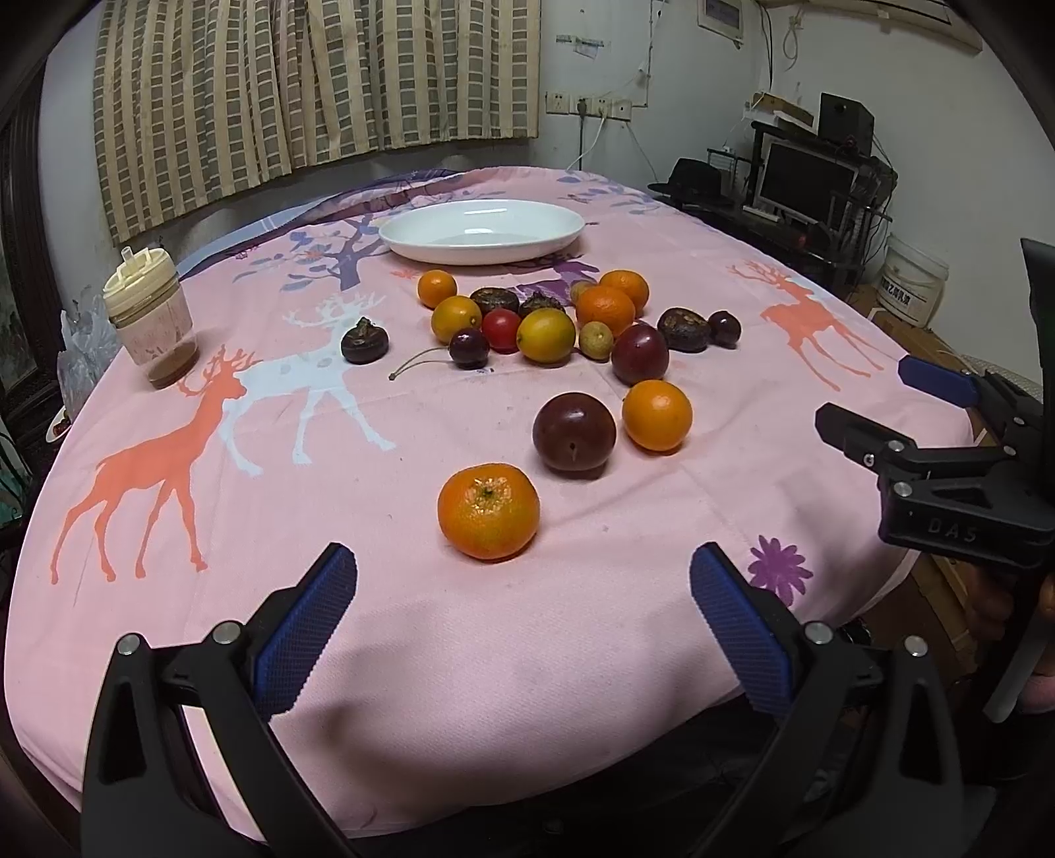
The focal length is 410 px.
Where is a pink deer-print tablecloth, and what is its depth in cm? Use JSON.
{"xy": [198, 409], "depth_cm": 24.5}
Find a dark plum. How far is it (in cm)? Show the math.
Location: (574, 432)
Opposite edges: (561, 473), (587, 394)
Size in the image = sqrt((587 - 561)^2 + (473 - 394)^2) = 83 px
True size: about 4.1 cm
Depth = focal length * true size / size in the image = 410 * 4.1 / 83 = 20.3 cm
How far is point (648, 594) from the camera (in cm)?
14.7
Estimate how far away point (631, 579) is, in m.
0.152
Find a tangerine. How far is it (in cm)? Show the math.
Location: (488, 510)
Opposite edges: (437, 512), (540, 512)
Size in the image = 540 - 437 = 103 px
True size: about 4.2 cm
Depth = focal length * true size / size in the image = 410 * 4.2 / 103 = 16.7 cm
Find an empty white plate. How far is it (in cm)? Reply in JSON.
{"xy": [482, 231], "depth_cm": 50.2}
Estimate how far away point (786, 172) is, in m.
1.092
